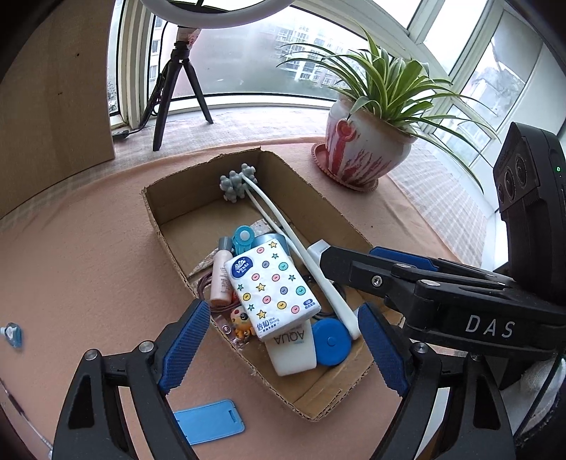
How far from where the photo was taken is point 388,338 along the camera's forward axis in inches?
2.96

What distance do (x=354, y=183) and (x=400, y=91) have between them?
7.49 inches

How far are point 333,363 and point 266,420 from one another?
0.09 metres

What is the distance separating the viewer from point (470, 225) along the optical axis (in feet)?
1.76

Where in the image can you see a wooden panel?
(53, 88)

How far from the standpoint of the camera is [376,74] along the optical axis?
0.595ft

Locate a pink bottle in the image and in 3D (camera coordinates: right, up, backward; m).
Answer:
(221, 279), at (-0.058, -0.035, -0.194)

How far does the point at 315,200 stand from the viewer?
25.1 centimetres

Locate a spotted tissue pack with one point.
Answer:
(272, 289)

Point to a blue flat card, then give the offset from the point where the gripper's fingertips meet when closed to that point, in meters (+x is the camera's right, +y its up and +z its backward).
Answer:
(209,421), offset (-0.066, -0.124, -0.004)

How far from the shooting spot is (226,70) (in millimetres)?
388

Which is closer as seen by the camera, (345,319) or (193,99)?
(345,319)

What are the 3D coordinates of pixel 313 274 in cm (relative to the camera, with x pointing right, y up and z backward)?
(3.1, -3.5, -22.3)

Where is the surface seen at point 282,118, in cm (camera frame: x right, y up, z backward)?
(-0.5, 30.9, -48.7)

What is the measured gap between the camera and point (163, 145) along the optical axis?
0.32 metres

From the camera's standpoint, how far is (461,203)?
23.95 inches

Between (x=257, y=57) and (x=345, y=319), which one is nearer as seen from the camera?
(x=345, y=319)

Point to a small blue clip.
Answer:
(12, 334)

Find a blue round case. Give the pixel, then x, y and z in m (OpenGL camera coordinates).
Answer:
(332, 341), at (0.047, -0.098, -0.193)

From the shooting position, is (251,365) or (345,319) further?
(345,319)

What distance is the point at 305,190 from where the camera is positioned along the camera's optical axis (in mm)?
253

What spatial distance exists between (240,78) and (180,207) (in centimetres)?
41.6

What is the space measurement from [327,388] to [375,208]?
12.31 inches
